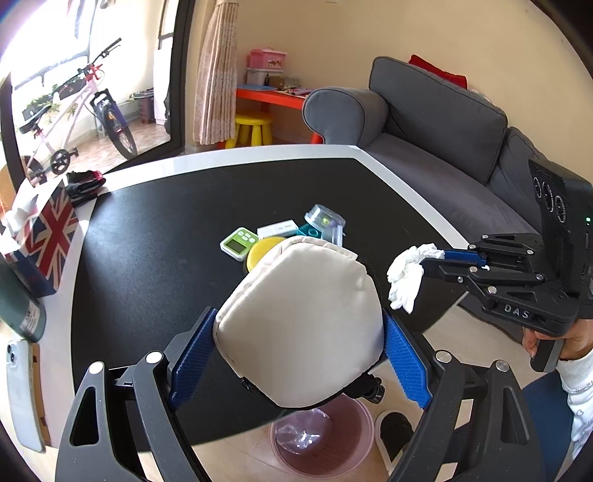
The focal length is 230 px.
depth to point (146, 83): 154.1 centimetres
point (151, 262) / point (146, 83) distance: 268.8 centimetres
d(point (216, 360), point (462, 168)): 131.1 centimetres
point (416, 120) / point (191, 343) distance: 125.3 centimetres
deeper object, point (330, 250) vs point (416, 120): point (416, 120)
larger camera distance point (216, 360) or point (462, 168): point (462, 168)
